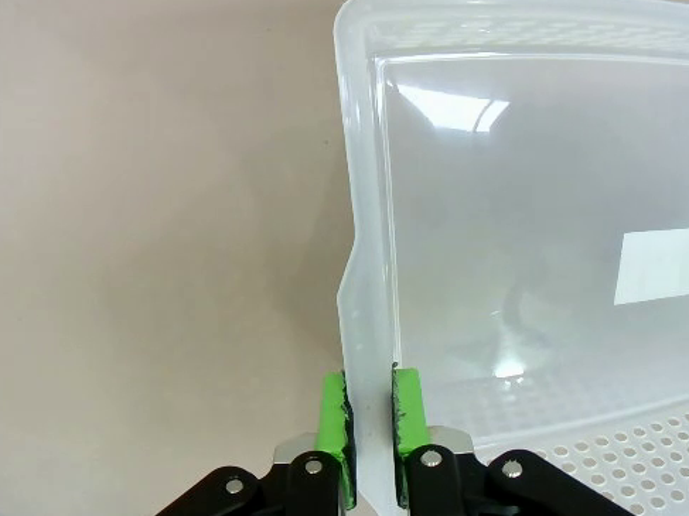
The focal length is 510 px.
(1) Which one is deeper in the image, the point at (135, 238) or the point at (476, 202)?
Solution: the point at (135, 238)
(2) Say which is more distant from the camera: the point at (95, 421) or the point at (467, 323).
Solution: the point at (95, 421)
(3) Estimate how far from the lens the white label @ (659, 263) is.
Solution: 20.8 centimeters
